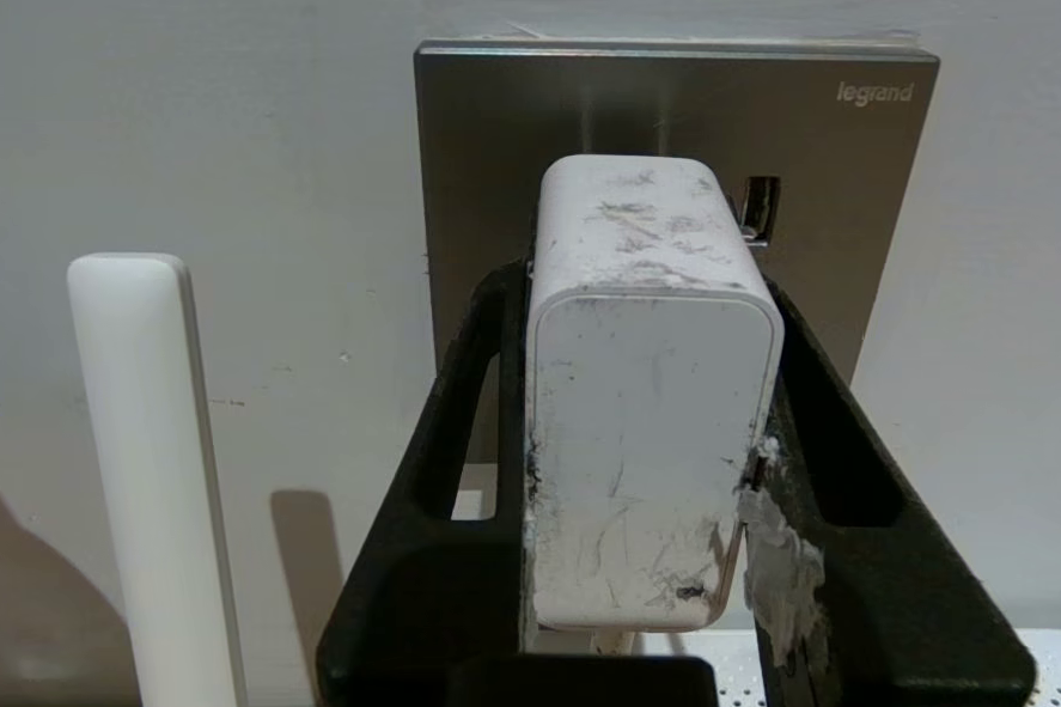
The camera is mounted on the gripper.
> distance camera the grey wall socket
Estimated at 13.4 cm.
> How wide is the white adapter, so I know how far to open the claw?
About 3.0 cm.
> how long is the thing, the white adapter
I make the white adapter about 7.0 cm.
